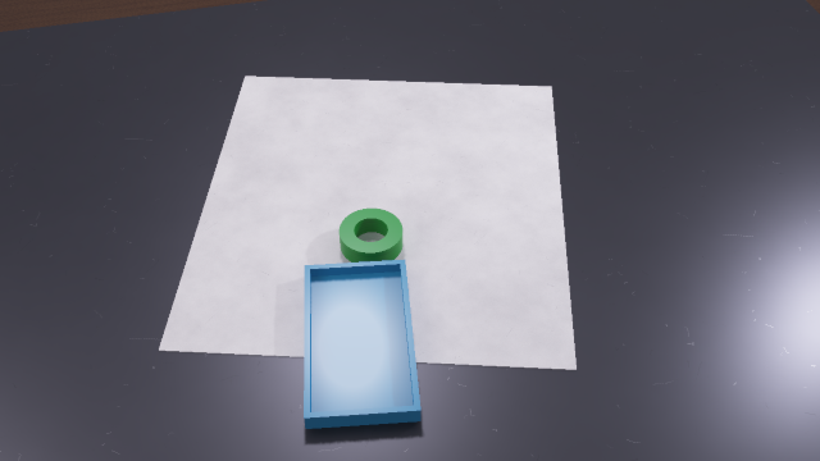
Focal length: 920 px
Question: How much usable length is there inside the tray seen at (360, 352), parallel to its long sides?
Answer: 15.4 centimetres.

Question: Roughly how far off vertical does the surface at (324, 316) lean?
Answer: 90°.

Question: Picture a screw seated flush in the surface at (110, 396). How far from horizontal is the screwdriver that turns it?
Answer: 90°.

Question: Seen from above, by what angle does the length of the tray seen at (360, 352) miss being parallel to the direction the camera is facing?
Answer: 5°.

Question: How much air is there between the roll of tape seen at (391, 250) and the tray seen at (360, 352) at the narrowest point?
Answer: 0.7 centimetres.

